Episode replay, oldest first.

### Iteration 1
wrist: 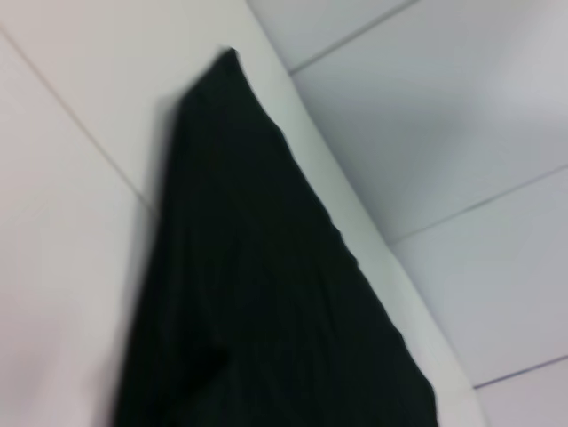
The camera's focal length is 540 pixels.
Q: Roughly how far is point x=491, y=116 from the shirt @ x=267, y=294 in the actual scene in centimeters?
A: ~60.1 centimetres
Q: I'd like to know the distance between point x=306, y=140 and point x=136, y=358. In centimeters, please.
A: ~55.8 centimetres
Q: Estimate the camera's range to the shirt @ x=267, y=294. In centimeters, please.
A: ~39.8 centimetres

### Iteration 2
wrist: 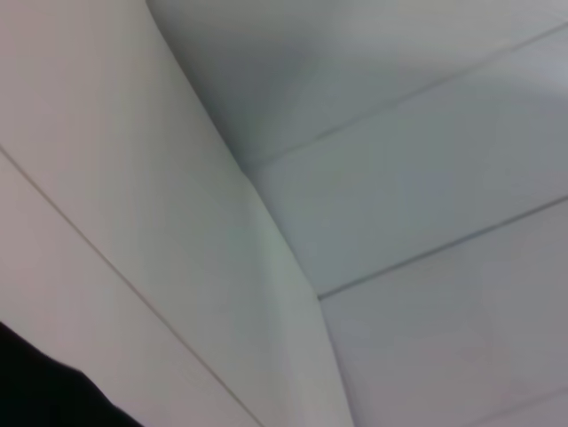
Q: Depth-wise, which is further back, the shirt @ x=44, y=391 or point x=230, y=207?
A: Point x=230, y=207

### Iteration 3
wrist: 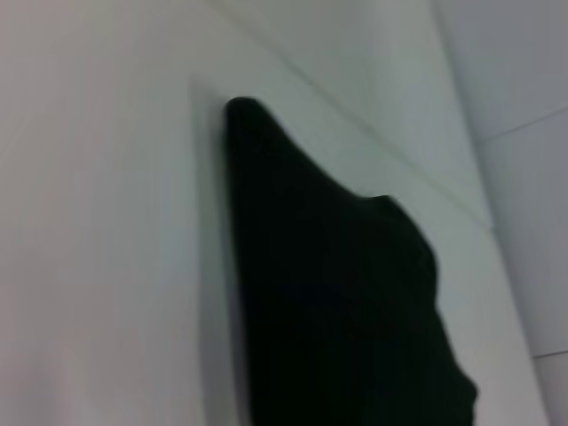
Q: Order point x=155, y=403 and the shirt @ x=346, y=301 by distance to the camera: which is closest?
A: Point x=155, y=403
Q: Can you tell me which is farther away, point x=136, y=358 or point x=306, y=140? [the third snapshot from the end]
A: Point x=306, y=140
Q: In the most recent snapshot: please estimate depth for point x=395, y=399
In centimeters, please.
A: ~36.3 centimetres
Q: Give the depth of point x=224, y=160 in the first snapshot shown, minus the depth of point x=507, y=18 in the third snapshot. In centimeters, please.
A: -48.3 centimetres
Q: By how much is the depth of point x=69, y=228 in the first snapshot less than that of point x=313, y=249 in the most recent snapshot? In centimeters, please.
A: 9.1 centimetres
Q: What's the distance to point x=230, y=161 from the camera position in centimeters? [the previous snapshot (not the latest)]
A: ~95.2 centimetres
